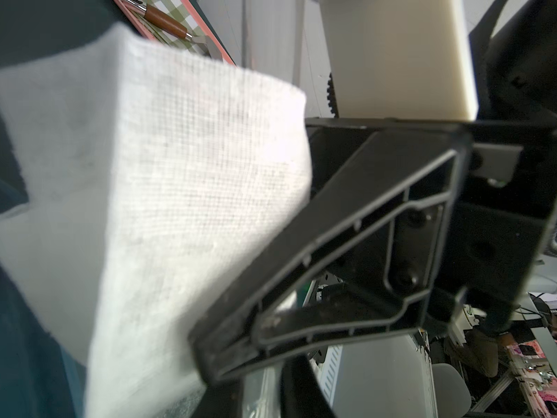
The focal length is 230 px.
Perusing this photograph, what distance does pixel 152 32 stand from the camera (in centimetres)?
39.7

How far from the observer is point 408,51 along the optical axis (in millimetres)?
77

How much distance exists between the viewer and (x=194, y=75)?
44mm

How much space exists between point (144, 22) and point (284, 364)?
0.54 m

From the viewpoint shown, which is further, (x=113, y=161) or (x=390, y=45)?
(x=390, y=45)

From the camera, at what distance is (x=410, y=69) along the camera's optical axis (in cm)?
8.0

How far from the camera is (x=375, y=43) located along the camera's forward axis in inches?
3.17

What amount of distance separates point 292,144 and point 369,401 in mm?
596

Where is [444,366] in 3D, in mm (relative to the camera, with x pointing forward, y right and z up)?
(973, 629, -563)

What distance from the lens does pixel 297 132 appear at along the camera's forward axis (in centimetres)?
6.3

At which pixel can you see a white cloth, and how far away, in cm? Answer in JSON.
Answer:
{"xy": [163, 199], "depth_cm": 4.6}

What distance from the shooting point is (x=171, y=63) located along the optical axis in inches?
1.60

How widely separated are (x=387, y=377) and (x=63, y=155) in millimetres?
730

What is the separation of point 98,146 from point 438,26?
0.09 meters

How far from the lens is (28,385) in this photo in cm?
16.3

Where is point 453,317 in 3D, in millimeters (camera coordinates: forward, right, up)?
(90, 62, -36)

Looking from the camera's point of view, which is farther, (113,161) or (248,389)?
(248,389)

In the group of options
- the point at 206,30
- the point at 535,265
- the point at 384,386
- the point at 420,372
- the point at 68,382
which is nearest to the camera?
the point at 535,265
